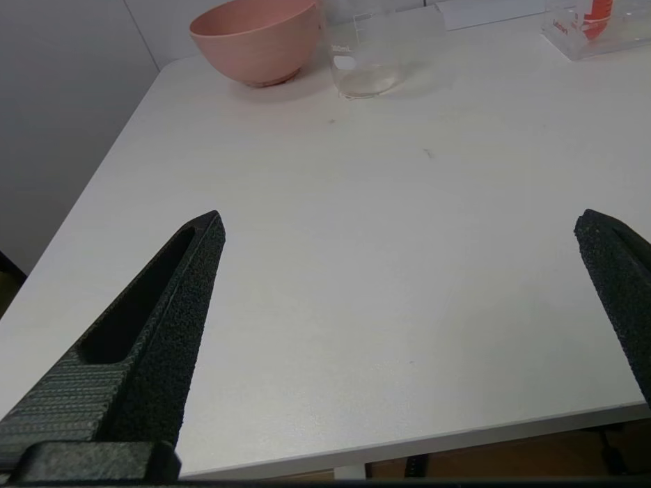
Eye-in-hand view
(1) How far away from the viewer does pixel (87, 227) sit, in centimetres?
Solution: Roughly 39.9 cm.
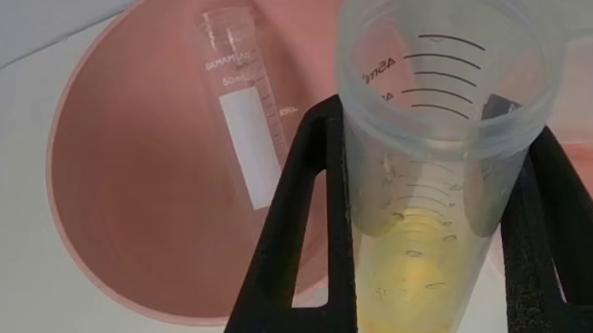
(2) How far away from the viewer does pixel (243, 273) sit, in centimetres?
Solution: Roughly 28.2 cm.
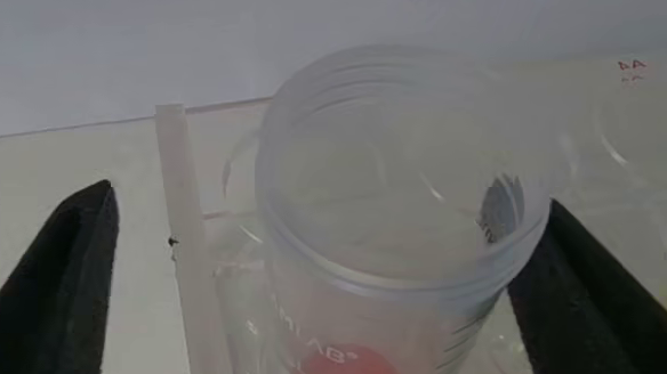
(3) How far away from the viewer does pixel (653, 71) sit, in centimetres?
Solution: Roughly 26.5 cm.
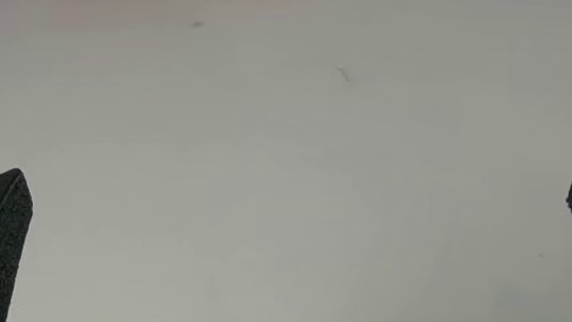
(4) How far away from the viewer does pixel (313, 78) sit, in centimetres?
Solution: Roughly 37.0 cm.
